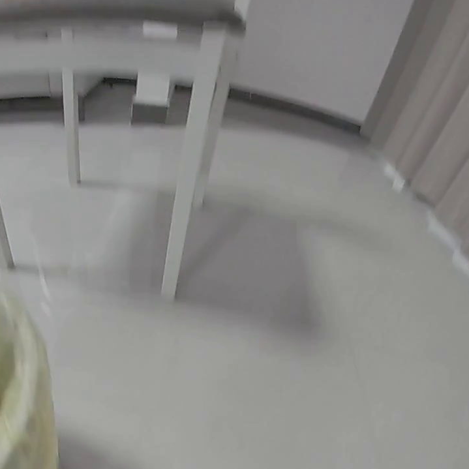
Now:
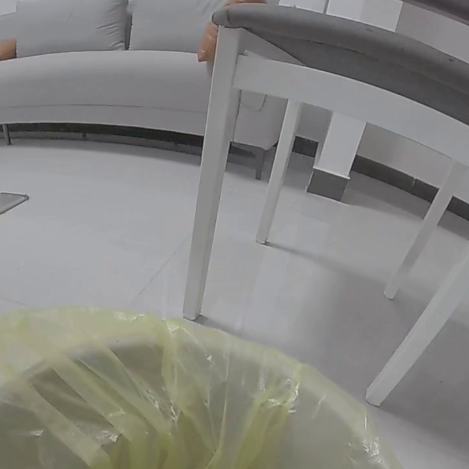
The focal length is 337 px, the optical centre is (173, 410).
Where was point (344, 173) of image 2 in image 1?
[162, 100]
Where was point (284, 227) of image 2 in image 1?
[104, 164]
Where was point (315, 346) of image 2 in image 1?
[118, 263]
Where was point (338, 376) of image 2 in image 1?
[138, 283]
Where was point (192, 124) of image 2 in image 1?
[10, 86]
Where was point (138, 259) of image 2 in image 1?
out of view
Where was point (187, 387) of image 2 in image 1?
out of view
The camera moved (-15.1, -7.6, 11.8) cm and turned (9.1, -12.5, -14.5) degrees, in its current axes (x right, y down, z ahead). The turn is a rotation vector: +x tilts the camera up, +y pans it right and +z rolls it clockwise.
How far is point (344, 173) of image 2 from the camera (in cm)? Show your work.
Match in image 1: (162, 100)
Lens distortion: too large to triangulate
Depth ≈ 98.6 cm
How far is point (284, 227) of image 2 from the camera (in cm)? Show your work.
Match in image 1: (104, 164)
Lens distortion: too large to triangulate
Depth ≈ 84.1 cm
